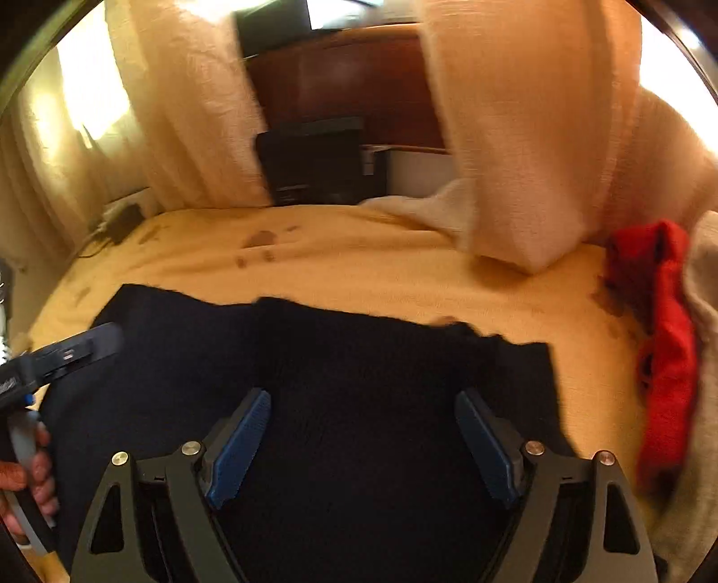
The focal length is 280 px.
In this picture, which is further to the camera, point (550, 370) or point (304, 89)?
point (304, 89)

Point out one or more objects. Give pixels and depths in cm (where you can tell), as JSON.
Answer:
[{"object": "red garment", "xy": [663, 340]}, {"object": "yellow bedspread", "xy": [359, 250], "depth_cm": 19.9}, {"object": "dark navy garment", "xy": [368, 372], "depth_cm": 11.9}]

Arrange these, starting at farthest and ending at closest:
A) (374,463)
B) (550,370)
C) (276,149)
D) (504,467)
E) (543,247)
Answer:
(276,149) > (543,247) > (550,370) > (374,463) > (504,467)

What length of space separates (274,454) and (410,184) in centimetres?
22.0

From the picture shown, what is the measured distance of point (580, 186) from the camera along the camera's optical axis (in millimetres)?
123

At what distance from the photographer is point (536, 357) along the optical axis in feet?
0.41

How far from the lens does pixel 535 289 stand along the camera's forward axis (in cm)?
16.0

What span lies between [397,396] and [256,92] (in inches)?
10.20

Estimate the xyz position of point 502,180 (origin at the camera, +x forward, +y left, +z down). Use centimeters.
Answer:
(12.0, -7.4, -7.1)

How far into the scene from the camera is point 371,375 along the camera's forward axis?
11.8cm

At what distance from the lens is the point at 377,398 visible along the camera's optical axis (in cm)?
11.2

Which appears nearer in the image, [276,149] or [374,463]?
[374,463]

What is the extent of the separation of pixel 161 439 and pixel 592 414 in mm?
221

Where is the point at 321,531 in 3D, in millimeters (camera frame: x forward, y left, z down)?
(77, 15, 77)

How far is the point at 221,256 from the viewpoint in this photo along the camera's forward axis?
0.22 m

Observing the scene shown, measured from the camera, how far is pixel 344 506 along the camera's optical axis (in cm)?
8.4

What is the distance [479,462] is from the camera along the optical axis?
0.265ft

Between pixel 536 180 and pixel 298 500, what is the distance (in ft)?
0.63
